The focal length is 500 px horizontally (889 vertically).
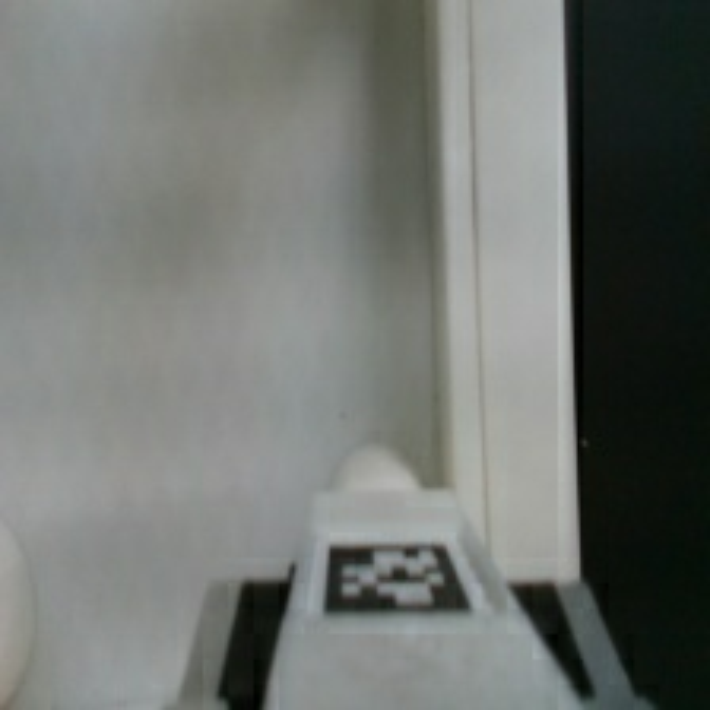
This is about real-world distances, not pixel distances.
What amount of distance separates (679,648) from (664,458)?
0.033m

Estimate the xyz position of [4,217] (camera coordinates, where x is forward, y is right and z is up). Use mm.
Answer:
(146, -103, 22)

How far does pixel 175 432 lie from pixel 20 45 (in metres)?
0.076

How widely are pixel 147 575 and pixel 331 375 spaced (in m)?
0.065

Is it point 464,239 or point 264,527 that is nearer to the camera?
point 464,239

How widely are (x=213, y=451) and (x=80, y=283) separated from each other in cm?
4.7

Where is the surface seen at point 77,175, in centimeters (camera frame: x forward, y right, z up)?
(14.5, -8.2, 2.8)

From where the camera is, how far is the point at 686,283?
0.146 metres

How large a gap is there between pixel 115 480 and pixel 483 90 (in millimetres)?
121

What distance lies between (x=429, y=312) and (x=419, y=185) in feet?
0.069

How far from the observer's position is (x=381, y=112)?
0.477 ft

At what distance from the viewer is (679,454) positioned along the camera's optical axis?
5.83 inches

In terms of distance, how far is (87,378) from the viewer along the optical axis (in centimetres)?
14.8

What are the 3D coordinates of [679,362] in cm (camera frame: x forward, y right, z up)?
(14.7, 9.3, -0.2)

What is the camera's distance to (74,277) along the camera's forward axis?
0.147 meters

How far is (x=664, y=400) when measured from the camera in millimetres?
147

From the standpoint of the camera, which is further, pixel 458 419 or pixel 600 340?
pixel 600 340

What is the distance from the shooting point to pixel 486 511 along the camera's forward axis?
12.3cm

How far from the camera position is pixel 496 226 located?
11.9 centimetres

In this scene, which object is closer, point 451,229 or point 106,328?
point 451,229

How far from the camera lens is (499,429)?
0.122 metres
